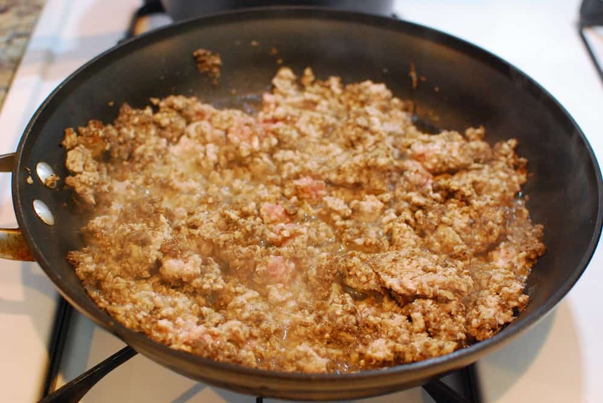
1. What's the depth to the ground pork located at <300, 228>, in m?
about 0.39 meters
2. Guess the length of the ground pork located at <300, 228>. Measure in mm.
about 235 millimeters
